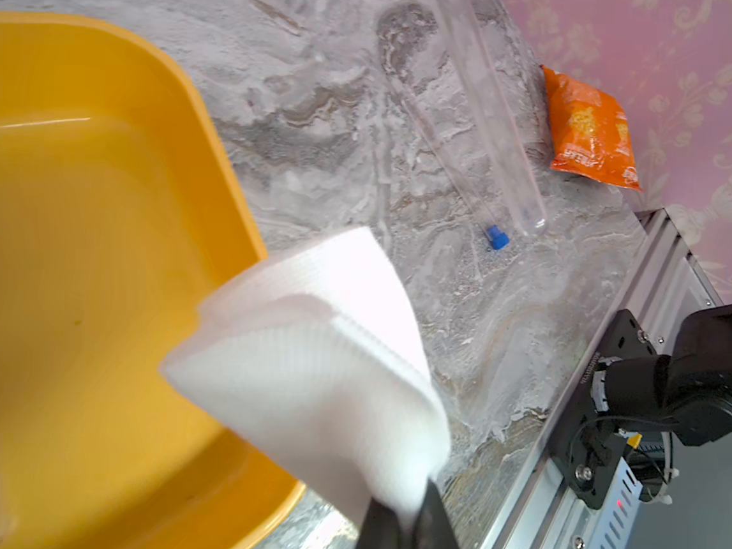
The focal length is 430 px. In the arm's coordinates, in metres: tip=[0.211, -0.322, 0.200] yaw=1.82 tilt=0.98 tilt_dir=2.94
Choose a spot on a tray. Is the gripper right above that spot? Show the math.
Tray: pixel (64, 278)
Going straight down, the gripper lands at: (228, 464)
Offset right in the picture ~ -0.094 m
Offset up in the picture ~ 0.086 m
Picture right, in the arm's axes = (cos(yaw), sin(yaw)) = (cos(1.82), sin(1.82)) = (-0.247, 0.969)
Picture up, in the arm's axes = (-sin(yaw), cos(yaw)) = (-0.969, -0.247)
Move = offset right * picture right + offset up * picture up = -0.094 * (-0.247, 0.969) + 0.086 * (-0.969, -0.247) = (-0.060, -0.112) m
Target = tip + move = (0.211, -0.322) + (-0.060, -0.112) = (0.151, -0.434) m
Length of the move = sqrt((-0.060)**2 + (-0.112)**2) = 0.127 m
Lined up (within 0.02 m)? 0.127 >= 0.02, so no
